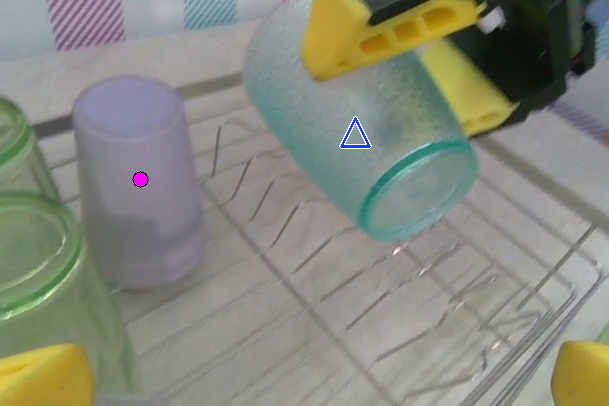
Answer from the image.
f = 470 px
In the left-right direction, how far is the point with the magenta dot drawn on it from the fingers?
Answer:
10.1 cm left
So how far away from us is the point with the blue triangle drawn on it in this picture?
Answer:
about 17.7 cm
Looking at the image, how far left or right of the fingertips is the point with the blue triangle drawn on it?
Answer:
1.3 cm right
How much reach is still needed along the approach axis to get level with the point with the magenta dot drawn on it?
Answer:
about 17.3 cm
